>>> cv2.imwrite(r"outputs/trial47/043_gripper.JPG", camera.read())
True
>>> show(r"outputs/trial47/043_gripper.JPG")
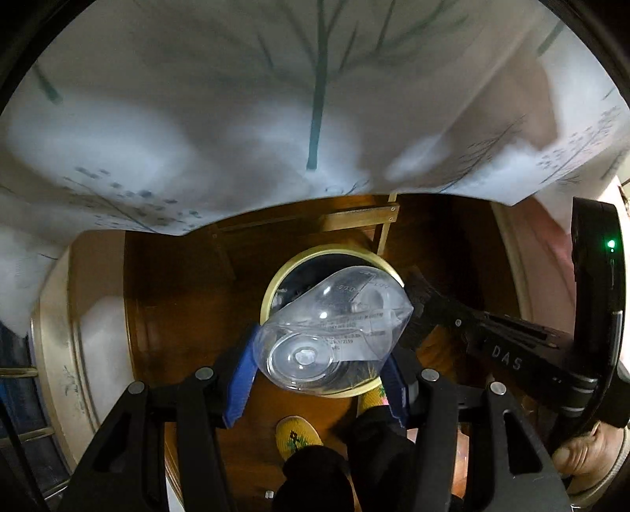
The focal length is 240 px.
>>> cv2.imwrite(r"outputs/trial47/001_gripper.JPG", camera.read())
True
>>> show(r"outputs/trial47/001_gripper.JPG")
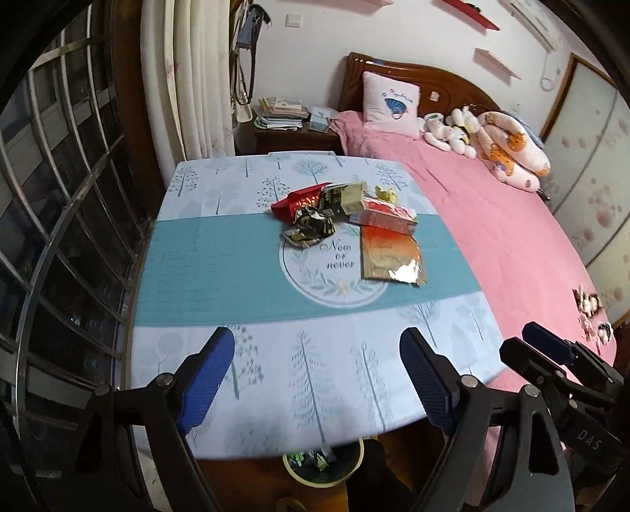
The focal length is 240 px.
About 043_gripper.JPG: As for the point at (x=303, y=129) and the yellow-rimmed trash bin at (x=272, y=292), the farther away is the yellow-rimmed trash bin at (x=272, y=292).
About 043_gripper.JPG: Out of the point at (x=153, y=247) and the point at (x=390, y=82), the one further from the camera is the point at (x=153, y=247).
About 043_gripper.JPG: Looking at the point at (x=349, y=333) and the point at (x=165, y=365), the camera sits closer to the point at (x=349, y=333).
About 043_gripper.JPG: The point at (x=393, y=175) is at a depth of 12.9 centimeters.
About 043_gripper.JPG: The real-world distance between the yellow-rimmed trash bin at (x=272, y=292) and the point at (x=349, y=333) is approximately 26.6 centimeters.
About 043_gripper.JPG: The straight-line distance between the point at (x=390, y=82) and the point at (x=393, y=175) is 7.2 centimeters.
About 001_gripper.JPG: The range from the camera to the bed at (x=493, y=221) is 86.5 centimeters.
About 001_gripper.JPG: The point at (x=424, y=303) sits 39.3 centimeters from the camera.
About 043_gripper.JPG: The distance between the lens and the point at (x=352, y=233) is 64.2 centimeters.
